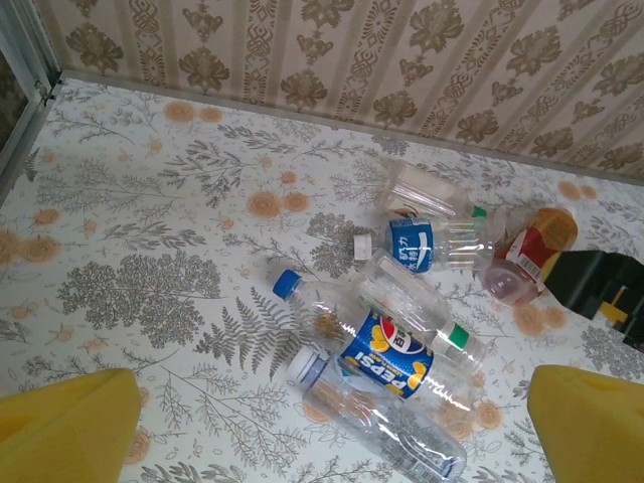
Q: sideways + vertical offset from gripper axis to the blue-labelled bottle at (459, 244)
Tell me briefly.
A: Move 150 millimetres to the right and 126 millimetres down.
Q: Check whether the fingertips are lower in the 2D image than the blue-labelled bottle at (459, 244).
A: Yes.
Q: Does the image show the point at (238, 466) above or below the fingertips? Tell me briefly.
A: The point at (238, 466) appears below the fingertips in the image.
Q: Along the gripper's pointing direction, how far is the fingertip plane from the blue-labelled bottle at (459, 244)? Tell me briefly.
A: Something like 334 millimetres.
